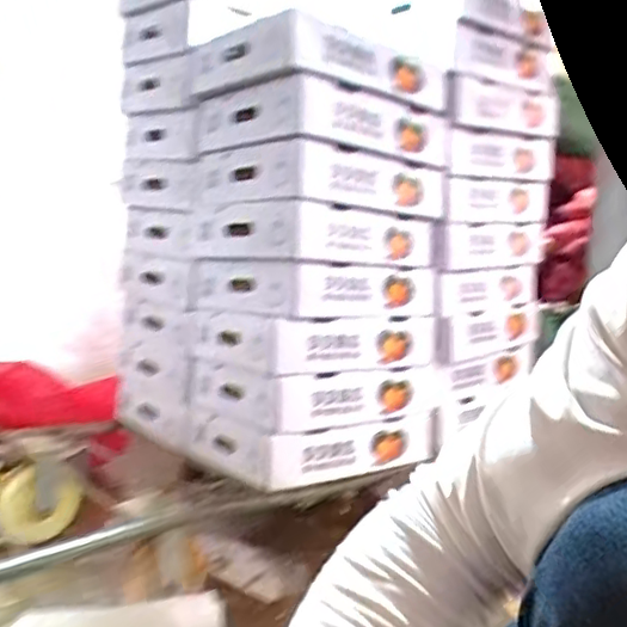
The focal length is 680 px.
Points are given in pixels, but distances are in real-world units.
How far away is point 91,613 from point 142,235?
62.9cm

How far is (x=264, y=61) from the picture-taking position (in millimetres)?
987

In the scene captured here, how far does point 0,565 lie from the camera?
70.7 centimetres

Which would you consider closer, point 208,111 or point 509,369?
point 208,111

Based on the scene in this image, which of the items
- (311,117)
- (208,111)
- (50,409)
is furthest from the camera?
(50,409)

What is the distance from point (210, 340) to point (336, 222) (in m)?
0.31

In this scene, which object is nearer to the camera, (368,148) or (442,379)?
(368,148)

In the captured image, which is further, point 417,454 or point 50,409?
point 50,409

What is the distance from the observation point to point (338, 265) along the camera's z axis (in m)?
1.03

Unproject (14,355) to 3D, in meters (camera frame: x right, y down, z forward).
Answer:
(-1.018, 0.143, 2.320)

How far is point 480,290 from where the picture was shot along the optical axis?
1.27 meters

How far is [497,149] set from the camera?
1.25 metres

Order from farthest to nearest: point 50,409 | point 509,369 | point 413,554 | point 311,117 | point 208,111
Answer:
1. point 50,409
2. point 509,369
3. point 208,111
4. point 311,117
5. point 413,554

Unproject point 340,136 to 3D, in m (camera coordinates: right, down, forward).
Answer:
(0.040, -0.258, 0.993)

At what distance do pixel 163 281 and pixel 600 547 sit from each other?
1069 millimetres

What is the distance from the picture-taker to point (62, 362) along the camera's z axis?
2124 millimetres

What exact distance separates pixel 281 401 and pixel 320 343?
10.9 cm

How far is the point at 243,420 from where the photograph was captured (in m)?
1.03

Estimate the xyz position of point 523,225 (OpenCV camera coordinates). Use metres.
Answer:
(0.415, -0.174, 1.340)

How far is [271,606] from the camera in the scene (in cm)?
99.6

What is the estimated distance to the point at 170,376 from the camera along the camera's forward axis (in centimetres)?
120.8

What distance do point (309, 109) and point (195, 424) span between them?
0.55 meters

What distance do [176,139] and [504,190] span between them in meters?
0.61
